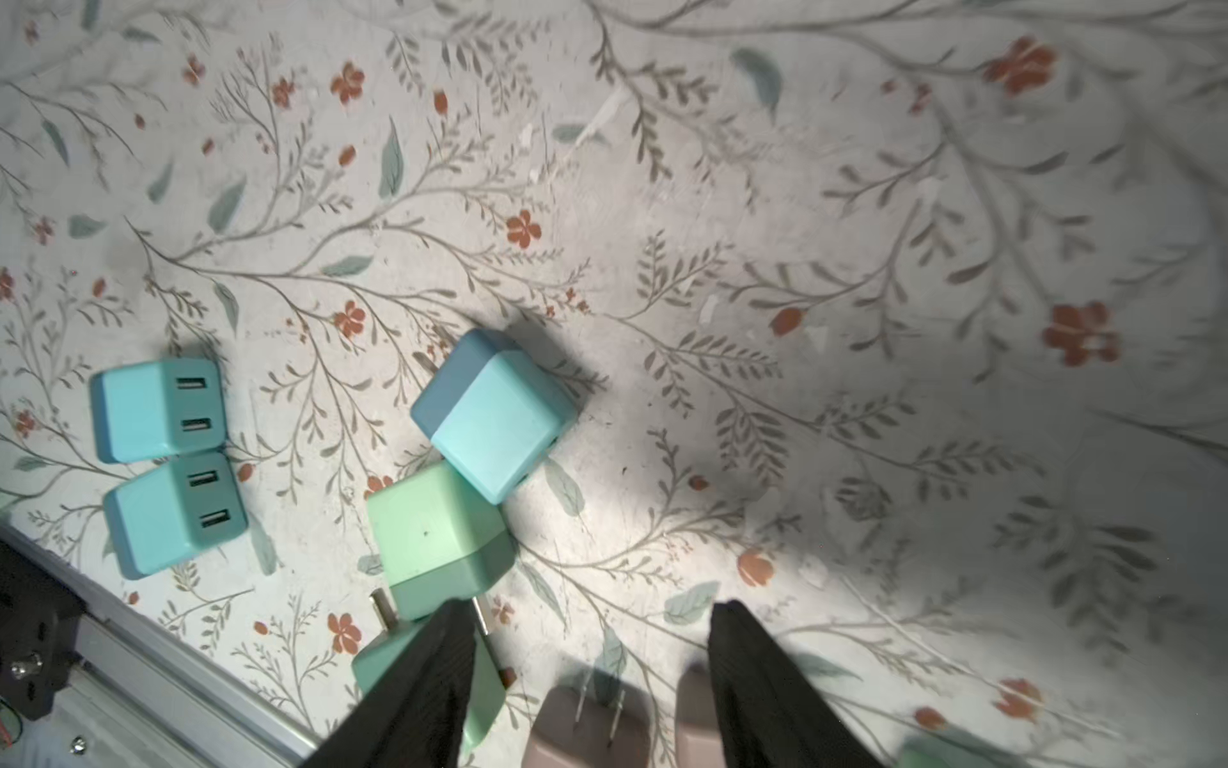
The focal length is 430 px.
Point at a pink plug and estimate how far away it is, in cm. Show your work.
Pixel: (585, 724)
Edges: (535, 719), (639, 719)
Apparent span = 639 − 535 = 104 px
Physical span ≈ 4.0 cm
Depth = focal length × physical span / apparent span = 430 × 4.0 / 104 = 16.5 cm
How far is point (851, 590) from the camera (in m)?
0.144
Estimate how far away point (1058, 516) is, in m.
0.129
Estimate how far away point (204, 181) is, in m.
0.211
